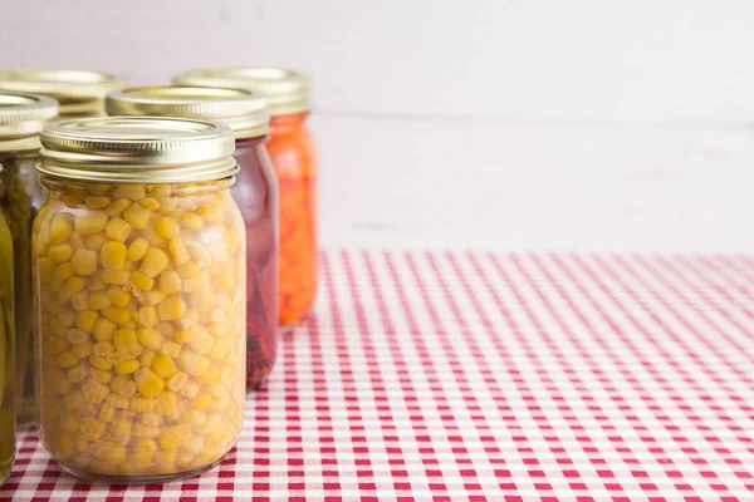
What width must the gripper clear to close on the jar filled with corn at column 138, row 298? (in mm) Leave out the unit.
80
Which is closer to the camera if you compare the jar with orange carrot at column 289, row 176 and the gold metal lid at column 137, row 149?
gold metal lid
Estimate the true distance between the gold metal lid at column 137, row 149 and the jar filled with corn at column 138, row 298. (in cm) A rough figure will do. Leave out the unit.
6
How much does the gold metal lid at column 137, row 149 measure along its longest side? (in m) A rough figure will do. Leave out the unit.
0.07
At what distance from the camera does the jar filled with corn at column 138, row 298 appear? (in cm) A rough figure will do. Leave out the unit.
64
